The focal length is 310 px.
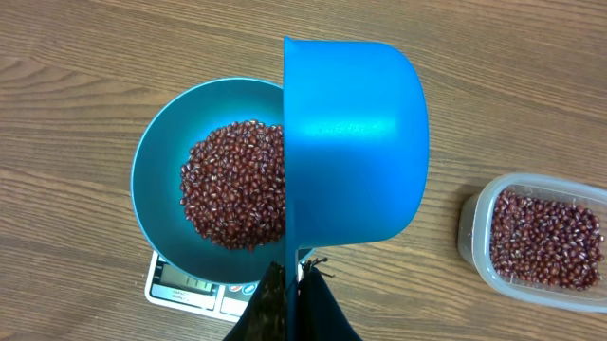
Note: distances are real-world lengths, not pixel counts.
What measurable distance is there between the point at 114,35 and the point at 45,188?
0.620 ft

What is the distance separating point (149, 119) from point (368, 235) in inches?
12.76

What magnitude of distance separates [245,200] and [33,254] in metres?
0.24

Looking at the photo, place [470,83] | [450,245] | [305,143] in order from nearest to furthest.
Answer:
[305,143], [450,245], [470,83]

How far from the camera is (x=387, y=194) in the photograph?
9.0 cm

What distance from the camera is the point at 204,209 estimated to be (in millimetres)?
284

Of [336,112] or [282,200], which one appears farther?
[282,200]

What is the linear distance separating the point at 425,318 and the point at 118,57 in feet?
1.50

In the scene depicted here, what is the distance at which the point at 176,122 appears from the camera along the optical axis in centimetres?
26.6

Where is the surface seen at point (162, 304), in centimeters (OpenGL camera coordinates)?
(-14.0, -13.8, -31.0)

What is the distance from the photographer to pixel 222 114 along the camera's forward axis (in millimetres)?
295

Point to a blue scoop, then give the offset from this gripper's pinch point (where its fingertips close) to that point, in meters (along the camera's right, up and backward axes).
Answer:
[356,142], offset (0.016, 0.042, 0.008)

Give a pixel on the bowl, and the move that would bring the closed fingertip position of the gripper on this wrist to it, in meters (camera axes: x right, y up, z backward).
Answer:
[156,180], offset (-0.124, 0.025, -0.170)

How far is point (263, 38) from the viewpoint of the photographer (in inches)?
14.44

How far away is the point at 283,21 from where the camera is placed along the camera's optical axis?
371 mm

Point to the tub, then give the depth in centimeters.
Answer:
(541,237), 33.0 centimeters

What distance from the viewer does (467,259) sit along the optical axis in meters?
0.33

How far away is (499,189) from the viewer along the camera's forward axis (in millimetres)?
285

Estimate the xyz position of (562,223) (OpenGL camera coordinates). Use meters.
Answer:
(0.279, -0.057, -0.324)

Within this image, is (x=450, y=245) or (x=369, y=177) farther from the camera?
(x=450, y=245)
